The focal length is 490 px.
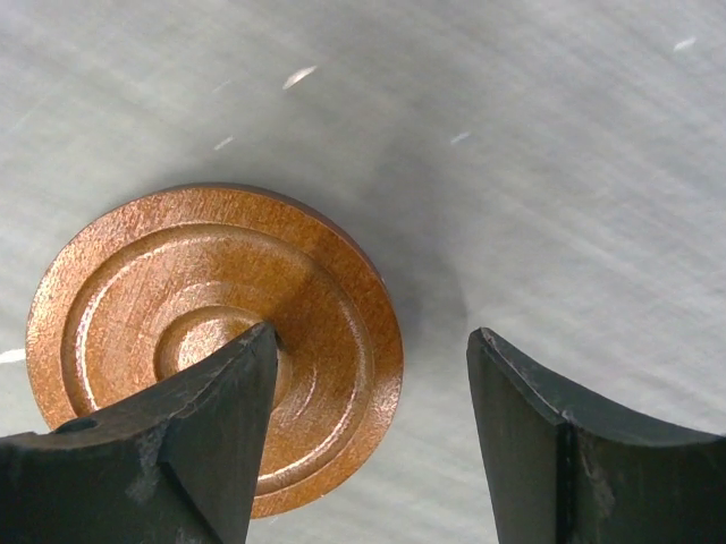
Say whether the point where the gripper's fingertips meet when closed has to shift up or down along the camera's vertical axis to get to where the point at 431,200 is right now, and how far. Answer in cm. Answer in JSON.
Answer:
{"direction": "up", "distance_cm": 4.2}

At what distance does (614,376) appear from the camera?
169 millimetres

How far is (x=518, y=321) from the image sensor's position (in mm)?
161

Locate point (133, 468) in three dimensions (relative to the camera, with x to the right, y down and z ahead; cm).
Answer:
(-3.0, 2.6, 6.5)

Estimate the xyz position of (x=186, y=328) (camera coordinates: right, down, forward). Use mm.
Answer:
(-50, 16, 142)

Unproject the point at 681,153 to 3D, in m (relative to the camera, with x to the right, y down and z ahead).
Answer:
(0.099, -0.037, 0.148)

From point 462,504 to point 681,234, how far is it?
0.402ft

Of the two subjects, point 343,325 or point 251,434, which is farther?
point 343,325

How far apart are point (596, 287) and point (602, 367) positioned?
30 mm

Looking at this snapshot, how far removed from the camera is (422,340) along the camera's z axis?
0.527 feet

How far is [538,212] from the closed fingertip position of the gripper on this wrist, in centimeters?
6.5

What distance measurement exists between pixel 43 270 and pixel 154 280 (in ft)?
0.126

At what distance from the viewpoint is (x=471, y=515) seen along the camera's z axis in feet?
0.596

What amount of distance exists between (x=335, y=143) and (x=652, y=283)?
0.114m

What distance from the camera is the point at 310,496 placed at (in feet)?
0.511

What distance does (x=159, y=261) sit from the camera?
0.137m

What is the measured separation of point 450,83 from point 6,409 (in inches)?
6.76

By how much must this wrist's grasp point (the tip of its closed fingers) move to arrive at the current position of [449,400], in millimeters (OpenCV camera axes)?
(27, 24, 18)

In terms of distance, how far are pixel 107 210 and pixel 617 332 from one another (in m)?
0.167

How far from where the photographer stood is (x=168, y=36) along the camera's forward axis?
0.435ft

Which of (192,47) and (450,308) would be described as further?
(450,308)

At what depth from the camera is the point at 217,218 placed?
13.4 cm

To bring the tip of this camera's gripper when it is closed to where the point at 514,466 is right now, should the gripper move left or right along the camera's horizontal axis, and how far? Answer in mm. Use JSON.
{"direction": "right", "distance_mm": 28}

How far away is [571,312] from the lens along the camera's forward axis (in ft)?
0.528
